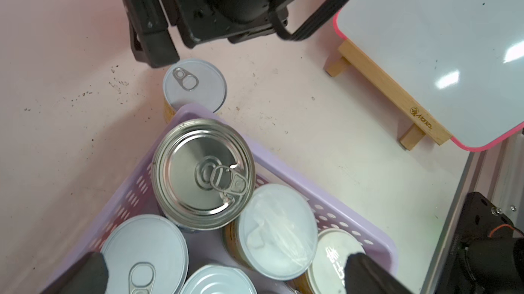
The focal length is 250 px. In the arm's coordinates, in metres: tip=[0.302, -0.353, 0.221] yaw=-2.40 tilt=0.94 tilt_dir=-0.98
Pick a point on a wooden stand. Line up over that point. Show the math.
Wooden stand: pixel (425, 127)
Spot straight below the gripper: (191, 261)
Error right in the image ≈ 0.319 m
Error up in the image ≈ 0.156 m
Image right, in the arm's axes = (cos(yaw), sin(yaw)) = (cos(-2.40), sin(-2.40)) = (-0.737, -0.675)
Image up, in the arm's axes = (-sin(yaw), cos(yaw)) = (0.675, -0.737)
Move = error right · image right + error up · image up = 0.319 · (-0.737, -0.675) + 0.156 · (0.675, -0.737) = (-0.130, -0.330) m
Goal = tip + move = (0.302, -0.353) + (-0.130, -0.330) = (0.172, -0.683) m
Length of the move = √((-0.130)² + (-0.330)²) = 0.355 m
Already lined up (within 0.02 m)? 0.355 ≥ 0.02, so no
